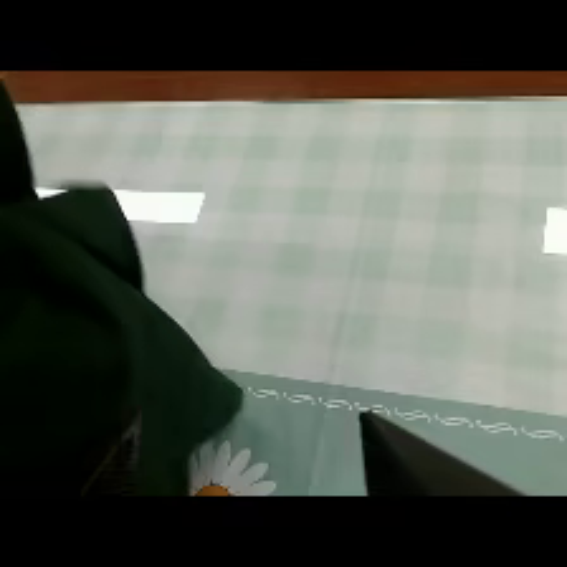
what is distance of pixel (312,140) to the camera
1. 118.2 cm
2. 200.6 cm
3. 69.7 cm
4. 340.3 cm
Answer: 3
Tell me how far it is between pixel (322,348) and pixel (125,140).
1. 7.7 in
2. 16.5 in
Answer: 2
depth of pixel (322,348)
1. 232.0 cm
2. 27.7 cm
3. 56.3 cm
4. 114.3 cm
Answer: 3
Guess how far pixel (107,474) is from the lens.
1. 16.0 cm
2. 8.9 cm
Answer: 1
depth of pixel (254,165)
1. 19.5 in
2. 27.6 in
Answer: 2
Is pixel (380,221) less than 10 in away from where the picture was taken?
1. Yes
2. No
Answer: 2
